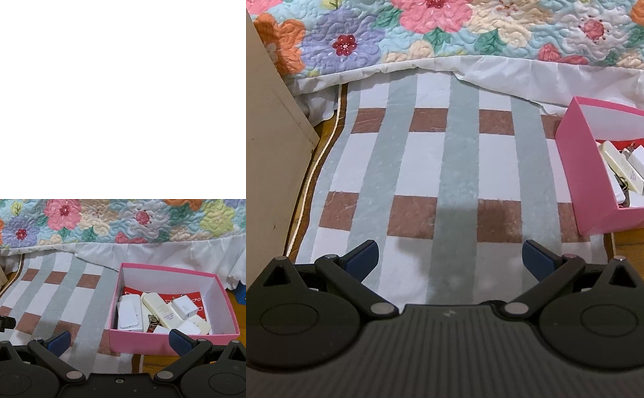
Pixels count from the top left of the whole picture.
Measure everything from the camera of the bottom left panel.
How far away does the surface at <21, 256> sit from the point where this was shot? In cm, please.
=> Approximately 55.0 cm.
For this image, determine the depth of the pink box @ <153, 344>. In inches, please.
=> Around 11.6 in.
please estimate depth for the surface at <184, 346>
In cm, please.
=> Around 10.2 cm.
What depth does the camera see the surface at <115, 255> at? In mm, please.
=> Approximately 503 mm.
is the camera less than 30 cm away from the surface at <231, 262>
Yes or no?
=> no
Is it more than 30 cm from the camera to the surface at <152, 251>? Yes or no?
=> yes
